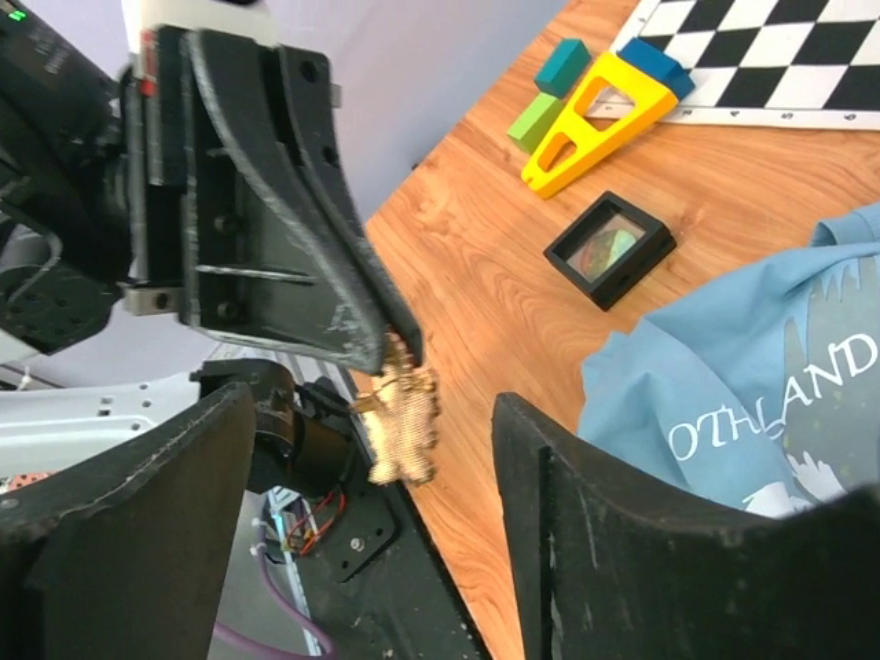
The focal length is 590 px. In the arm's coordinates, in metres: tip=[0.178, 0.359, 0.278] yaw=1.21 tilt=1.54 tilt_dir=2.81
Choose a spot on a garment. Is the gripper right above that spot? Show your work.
Garment: pixel (787, 391)
Going straight down, the gripper lands at: (405, 418)
Gap right in the picture ≈ 0.080 m
Gap up in the picture ≈ 0.061 m
Picture right, in the arm's axes = (cos(yaw), sin(yaw)) = (cos(1.21), sin(1.21)) = (0.353, 0.936)
Picture up, in the arm's axes = (-sin(yaw), cos(yaw)) = (-0.936, 0.353)
Move = gap right × picture right + gap up × picture up = 0.080 × (0.353, 0.936) + 0.061 × (-0.936, 0.353) = (-0.029, 0.096) m
Target = tip + move = (0.178, 0.359) + (-0.029, 0.096) = (0.149, 0.455) m
Length of the move = √((-0.029)² + 0.096²) = 0.100 m
Lined up (within 0.02 m)? 0.100 ≥ 0.02, so no
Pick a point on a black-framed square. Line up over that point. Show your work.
Black-framed square: pixel (616, 241)
Going straight down, the gripper lands at: (405, 418)
Gap right in the picture ≈ 0.018 m
Gap up in the picture ≈ 0.235 m
Picture right, in the arm's axes = (cos(yaw), sin(yaw)) = (cos(1.21), sin(1.21)) = (0.353, 0.936)
Picture up, in the arm's axes = (-sin(yaw), cos(yaw)) = (-0.936, 0.353)
Move = gap right × picture right + gap up × picture up = 0.018 × (0.353, 0.936) + 0.235 × (-0.936, 0.353) = (-0.214, 0.100) m
Target = tip + move = (0.178, 0.359) + (-0.214, 0.100) = (-0.036, 0.459) m
Length of the move = √((-0.214)² + 0.100²) = 0.236 m
Lined up before the move (within 0.02 m)? 0.236 ≥ 0.02, so no
